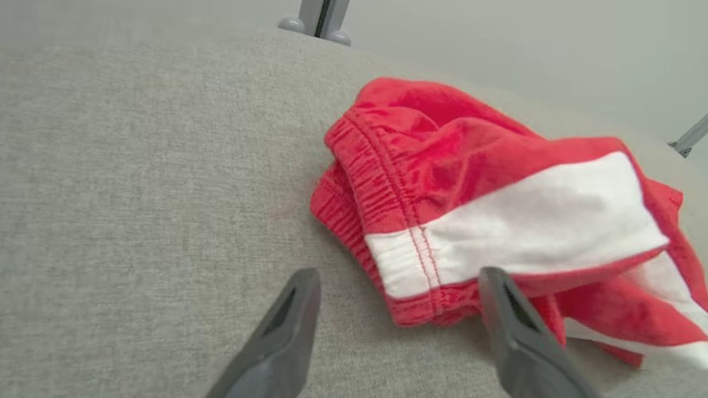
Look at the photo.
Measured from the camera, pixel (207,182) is 18.2 cm away.
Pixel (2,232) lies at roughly 14.2 cm from the camera.
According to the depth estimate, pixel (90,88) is 20.4 cm from the camera.
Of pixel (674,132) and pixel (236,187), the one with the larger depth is pixel (674,132).
